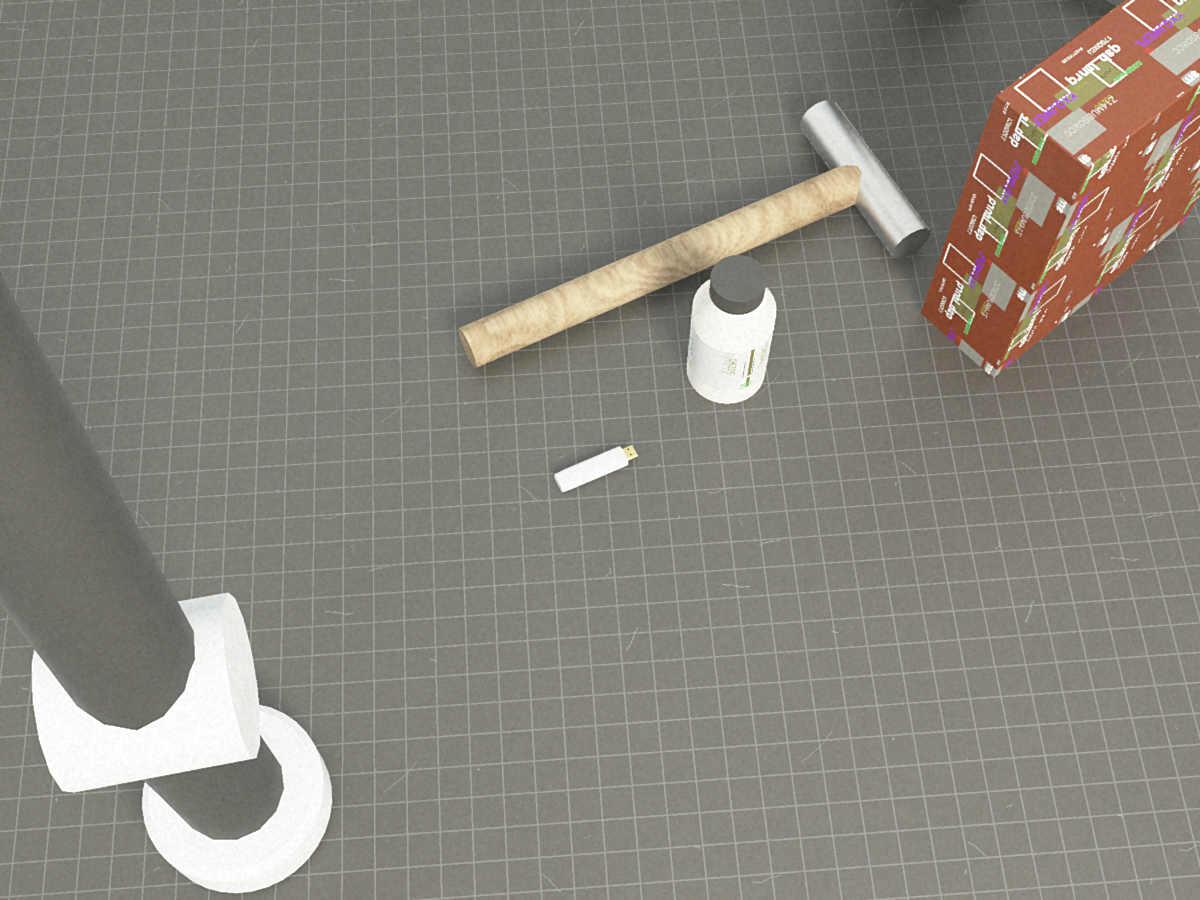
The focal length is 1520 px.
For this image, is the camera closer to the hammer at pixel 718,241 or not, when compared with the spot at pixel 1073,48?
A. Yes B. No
B
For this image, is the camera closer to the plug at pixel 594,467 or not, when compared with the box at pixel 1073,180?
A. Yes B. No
B
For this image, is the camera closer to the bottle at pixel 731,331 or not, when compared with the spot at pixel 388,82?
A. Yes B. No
A
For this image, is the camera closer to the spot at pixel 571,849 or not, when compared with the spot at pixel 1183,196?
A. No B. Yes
B
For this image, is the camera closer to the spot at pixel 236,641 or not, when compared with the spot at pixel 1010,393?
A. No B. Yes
B
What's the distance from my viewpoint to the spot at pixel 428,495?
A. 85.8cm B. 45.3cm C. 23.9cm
A
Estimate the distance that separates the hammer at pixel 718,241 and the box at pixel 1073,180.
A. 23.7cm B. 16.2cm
A
